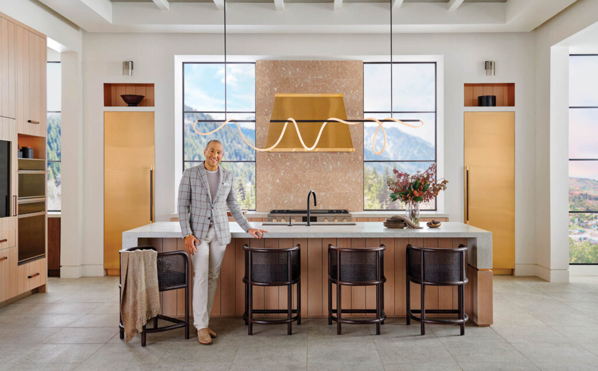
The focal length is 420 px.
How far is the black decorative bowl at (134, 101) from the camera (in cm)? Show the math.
Edge pixels: (120, 96), (144, 97)
Actual span ≈ 34.0 cm
Apparent span = √((144 − 120)² + (97 − 96)²) = 24 px
Distance = focal length × actual span ÷ apparent span = 420 × 34.0 ÷ 24 = 595.0 cm
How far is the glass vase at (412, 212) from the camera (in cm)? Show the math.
Edge pixels: (418, 201), (418, 227)
Actual span ≈ 24.9 cm
Apparent span = 227 − 201 = 26 px
Distance = focal length × actual span ÷ apparent span = 420 × 24.9 ÷ 26 = 402.2 cm
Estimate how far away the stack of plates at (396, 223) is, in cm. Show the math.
Edge pixels: (383, 223), (405, 223)
Actual span ≈ 21.3 cm
Apparent span = 405 − 383 = 22 px
Distance = focal length × actual span ÷ apparent span = 420 × 21.3 ÷ 22 = 406.6 cm
